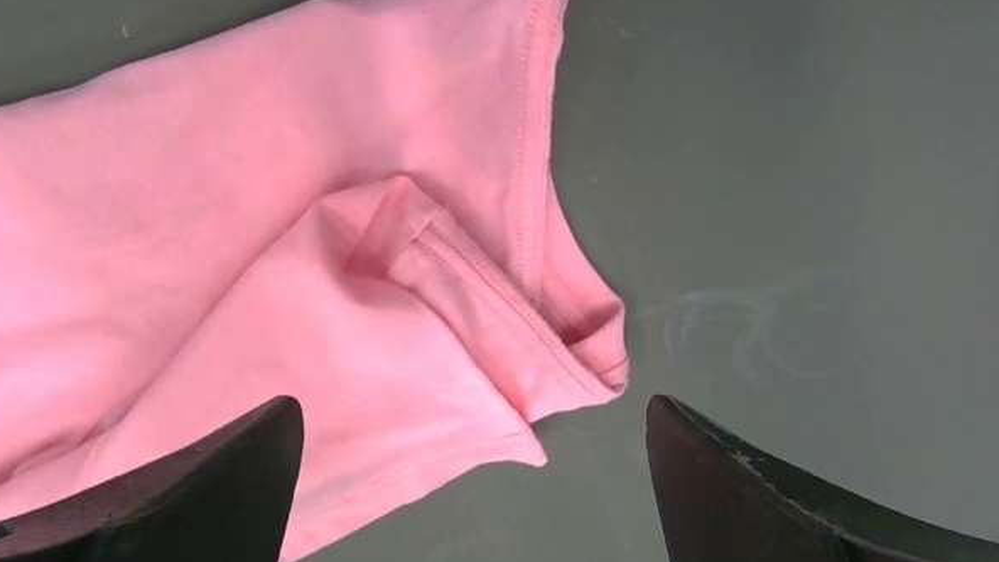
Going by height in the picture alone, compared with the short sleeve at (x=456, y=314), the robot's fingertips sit lower.
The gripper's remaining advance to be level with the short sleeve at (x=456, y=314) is 0.068 meters.
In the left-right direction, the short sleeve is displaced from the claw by 0.007 meters to the left.
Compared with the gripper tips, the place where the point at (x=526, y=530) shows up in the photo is lower.
